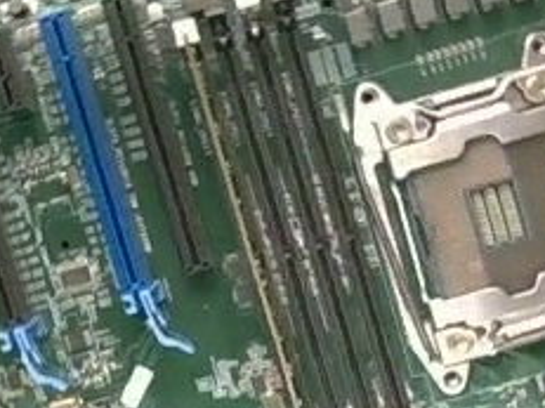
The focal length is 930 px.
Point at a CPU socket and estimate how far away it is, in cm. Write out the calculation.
Location: (491, 178)
Opposite edges: (467, 85), (541, 341)
Span in the image = √((541 - 467)² + (341 - 85)²) = 266 px
Physical span ≈ 8.4 cm
Distance from the camera = focal length × physical span / span in the image = 930 × 8.4 / 266 = 29.4 cm
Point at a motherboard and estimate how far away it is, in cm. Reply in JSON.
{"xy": [324, 133], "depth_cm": 29.3}
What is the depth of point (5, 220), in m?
0.30
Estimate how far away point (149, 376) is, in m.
0.30
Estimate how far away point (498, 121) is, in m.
0.29
